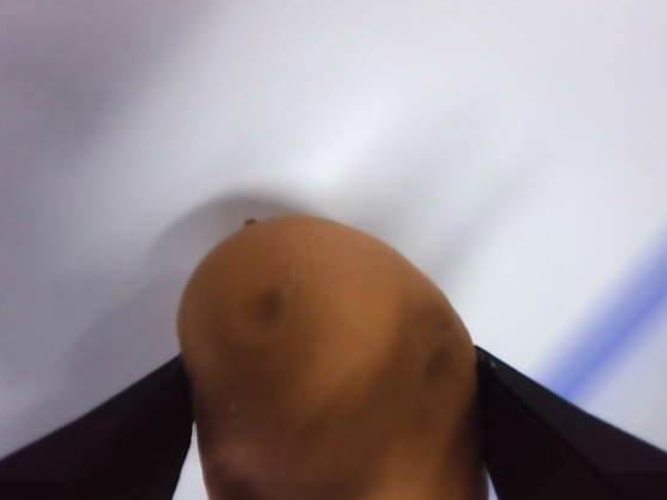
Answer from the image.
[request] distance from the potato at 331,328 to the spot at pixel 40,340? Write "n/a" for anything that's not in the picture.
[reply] 10cm
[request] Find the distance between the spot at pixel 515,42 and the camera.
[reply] 17cm
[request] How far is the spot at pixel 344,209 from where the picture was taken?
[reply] 17cm
